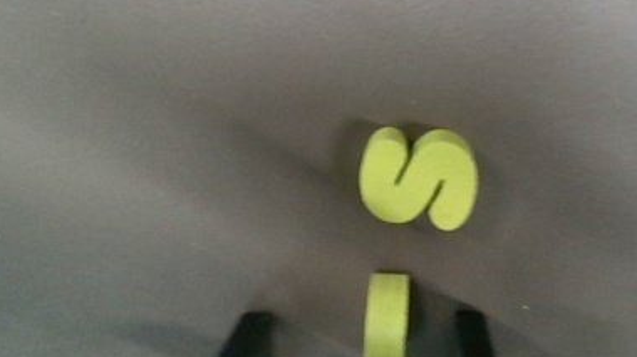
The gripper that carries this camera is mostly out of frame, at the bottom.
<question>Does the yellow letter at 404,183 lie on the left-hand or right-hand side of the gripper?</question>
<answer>right</answer>
